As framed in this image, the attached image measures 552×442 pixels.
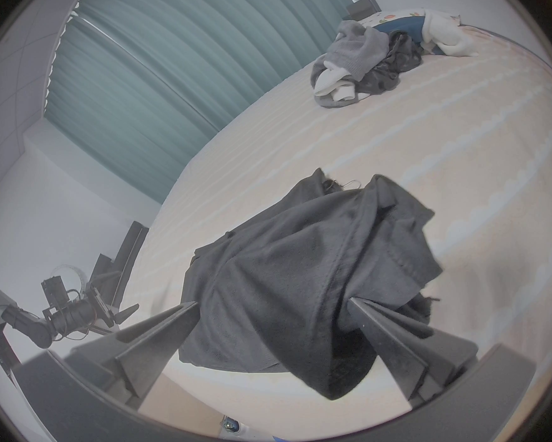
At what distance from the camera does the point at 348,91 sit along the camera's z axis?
0.804ft

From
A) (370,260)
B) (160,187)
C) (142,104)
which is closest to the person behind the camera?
(370,260)

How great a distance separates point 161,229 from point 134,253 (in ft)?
5.700

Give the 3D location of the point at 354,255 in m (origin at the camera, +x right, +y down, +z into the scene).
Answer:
(0.053, 0.024, 0.104)

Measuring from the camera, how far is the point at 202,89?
3.761 ft

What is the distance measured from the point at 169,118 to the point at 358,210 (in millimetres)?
1953

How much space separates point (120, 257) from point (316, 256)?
2501mm

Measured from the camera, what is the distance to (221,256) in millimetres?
186

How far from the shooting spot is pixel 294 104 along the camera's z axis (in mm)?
445

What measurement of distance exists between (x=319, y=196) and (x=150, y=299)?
1.750ft

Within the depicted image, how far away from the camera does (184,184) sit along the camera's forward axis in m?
0.851

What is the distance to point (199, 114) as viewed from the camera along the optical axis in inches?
52.04

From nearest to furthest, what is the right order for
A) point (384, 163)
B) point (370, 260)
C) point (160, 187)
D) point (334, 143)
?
point (370, 260) < point (384, 163) < point (334, 143) < point (160, 187)

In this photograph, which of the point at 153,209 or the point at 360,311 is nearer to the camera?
the point at 360,311

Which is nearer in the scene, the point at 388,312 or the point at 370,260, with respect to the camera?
the point at 388,312

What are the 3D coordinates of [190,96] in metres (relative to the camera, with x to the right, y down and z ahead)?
(-0.787, -1.162, 1.172)

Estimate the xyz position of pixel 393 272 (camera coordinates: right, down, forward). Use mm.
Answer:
(75, 32, 88)

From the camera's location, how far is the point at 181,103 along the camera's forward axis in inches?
47.73

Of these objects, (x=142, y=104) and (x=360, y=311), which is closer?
(x=360, y=311)

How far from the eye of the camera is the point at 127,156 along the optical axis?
1.538 m

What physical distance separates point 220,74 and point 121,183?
2041 mm

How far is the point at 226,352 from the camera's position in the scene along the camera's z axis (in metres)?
0.129

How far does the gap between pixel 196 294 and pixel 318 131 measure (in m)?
0.337
